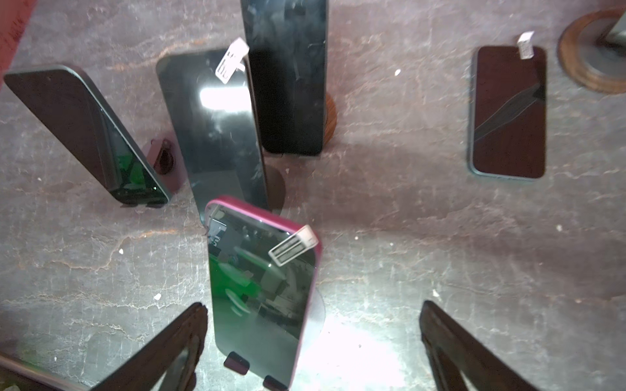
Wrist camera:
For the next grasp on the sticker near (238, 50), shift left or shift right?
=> Left
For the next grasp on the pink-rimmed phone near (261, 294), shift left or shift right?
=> Left
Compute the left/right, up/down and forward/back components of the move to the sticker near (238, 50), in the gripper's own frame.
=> Left: 1.9 in, then up: 3.9 in, then forward: 4.8 in
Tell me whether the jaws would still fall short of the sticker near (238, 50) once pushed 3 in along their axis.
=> Yes
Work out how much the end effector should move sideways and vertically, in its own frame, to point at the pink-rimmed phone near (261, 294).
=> Left: 1.1 in, then down: 1.1 in
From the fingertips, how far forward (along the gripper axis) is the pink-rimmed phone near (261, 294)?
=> 1.3 in
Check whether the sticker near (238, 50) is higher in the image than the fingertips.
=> Yes
